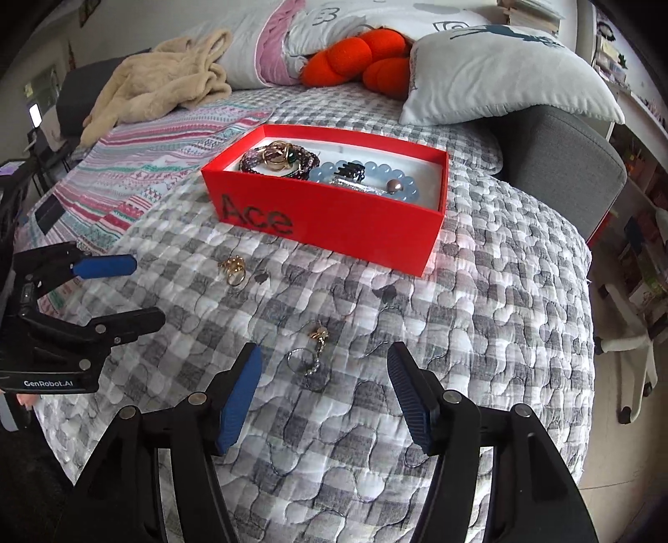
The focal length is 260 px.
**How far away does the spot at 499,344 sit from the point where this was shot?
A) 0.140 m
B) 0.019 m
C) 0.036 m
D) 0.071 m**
A) 0.140 m

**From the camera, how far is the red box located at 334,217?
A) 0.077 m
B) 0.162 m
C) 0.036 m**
B) 0.162 m

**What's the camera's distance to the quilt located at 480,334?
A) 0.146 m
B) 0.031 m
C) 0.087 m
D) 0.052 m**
A) 0.146 m

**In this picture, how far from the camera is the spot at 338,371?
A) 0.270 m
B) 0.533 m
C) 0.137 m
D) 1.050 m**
C) 0.137 m

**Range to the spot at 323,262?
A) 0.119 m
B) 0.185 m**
B) 0.185 m

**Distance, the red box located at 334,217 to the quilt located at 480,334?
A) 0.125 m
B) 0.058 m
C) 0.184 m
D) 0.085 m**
A) 0.125 m

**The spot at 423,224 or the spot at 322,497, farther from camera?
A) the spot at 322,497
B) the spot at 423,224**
B) the spot at 423,224

